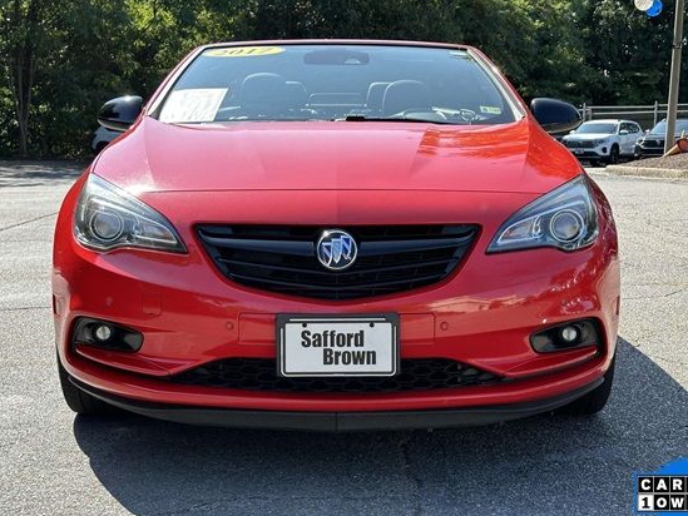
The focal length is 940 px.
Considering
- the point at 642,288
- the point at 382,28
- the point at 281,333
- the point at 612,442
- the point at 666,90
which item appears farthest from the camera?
the point at 666,90

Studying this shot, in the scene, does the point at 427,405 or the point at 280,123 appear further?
the point at 280,123

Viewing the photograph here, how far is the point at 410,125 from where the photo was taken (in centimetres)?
375

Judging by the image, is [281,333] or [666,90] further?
[666,90]

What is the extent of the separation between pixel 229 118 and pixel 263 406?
1.53m

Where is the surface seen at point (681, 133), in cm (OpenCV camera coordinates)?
(1083, -401, 3026)

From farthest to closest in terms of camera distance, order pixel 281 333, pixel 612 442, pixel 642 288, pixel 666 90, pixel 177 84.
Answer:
pixel 666 90 → pixel 642 288 → pixel 177 84 → pixel 612 442 → pixel 281 333

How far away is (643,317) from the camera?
203 inches

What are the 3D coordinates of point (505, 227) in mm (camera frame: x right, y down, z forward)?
(492, -93, 2871)

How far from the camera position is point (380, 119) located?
390 centimetres

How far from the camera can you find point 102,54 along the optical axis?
27.6 meters

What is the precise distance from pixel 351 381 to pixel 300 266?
374 millimetres

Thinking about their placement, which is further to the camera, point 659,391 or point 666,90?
point 666,90

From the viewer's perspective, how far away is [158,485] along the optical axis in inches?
116

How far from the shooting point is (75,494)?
2.88m

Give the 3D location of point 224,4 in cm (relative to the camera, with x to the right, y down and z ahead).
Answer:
(-373, -794, 2944)

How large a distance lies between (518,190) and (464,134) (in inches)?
25.9

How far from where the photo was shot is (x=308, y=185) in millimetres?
2954

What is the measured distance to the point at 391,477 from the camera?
2.99m

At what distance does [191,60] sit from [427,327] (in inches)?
93.5

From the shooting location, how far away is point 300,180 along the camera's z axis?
2.99 metres

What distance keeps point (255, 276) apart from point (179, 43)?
2712 centimetres

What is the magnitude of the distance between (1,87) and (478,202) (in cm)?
2654
